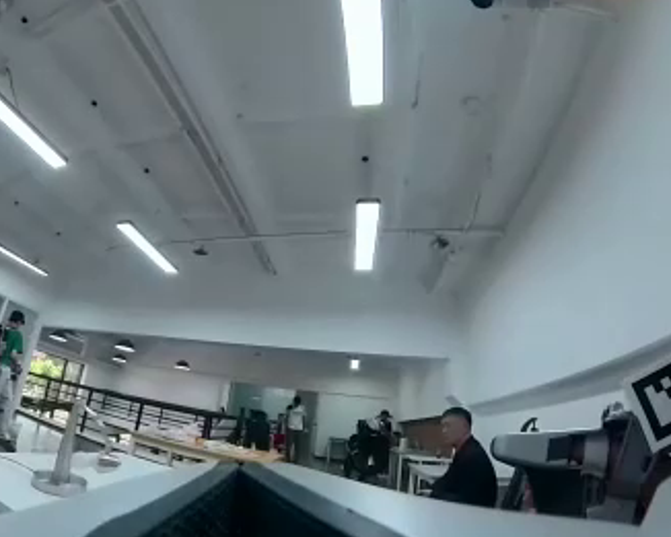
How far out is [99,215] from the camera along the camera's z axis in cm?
390.2

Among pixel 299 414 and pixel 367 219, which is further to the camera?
pixel 299 414

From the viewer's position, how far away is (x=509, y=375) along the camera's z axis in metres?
2.908

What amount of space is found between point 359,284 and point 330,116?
2.789m

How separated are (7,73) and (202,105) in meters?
2.138

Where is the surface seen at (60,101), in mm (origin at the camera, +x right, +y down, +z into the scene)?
(-2594, -1855, 2183)

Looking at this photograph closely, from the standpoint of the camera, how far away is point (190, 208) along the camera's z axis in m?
3.907

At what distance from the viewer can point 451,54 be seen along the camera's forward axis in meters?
2.021

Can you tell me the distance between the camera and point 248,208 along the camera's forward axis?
3.642 meters

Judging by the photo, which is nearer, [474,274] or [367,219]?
[367,219]

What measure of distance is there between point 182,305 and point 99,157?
114.13 inches

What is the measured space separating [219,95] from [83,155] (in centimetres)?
203.2

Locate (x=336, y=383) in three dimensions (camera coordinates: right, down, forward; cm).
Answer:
(9.5, 227.6, 604.1)

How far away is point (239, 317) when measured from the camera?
15.707ft

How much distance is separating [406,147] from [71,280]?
702.5 centimetres

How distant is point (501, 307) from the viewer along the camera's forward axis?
10.747ft

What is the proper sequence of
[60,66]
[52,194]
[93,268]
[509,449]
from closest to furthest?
1. [509,449]
2. [60,66]
3. [52,194]
4. [93,268]

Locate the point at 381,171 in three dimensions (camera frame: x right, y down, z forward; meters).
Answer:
(0.469, -0.938, 3.123)

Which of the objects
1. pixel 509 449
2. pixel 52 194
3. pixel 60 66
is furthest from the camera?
pixel 52 194

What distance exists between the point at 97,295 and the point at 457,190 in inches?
255.02

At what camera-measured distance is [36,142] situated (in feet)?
5.560

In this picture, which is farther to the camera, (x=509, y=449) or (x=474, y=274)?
(x=474, y=274)

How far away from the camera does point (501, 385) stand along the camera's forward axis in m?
3.029
